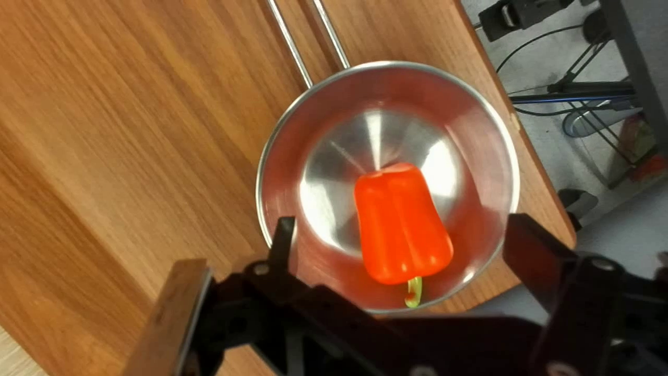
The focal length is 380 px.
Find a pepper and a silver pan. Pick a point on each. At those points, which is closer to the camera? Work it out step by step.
Pepper: pixel (402, 230), depth ≈ 19.3 cm
Silver pan: pixel (340, 157), depth ≈ 22.1 cm
Comparison: 19.3 < 22.1
Answer: pepper
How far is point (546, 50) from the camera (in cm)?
93.1
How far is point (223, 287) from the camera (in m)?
0.114
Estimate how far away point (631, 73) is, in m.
0.224
